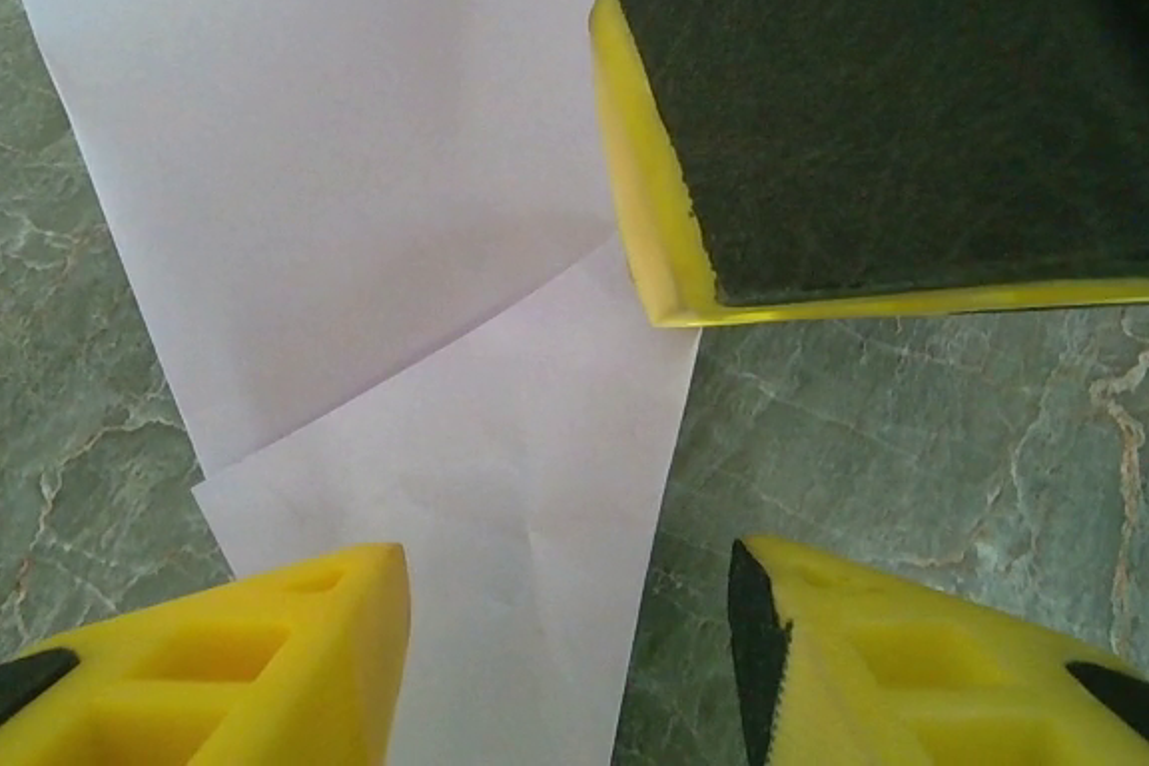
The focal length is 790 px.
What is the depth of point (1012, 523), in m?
0.122
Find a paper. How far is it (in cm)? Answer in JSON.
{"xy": [511, 455], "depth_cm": 12.1}
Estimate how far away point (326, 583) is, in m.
0.079
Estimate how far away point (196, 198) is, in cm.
13.0
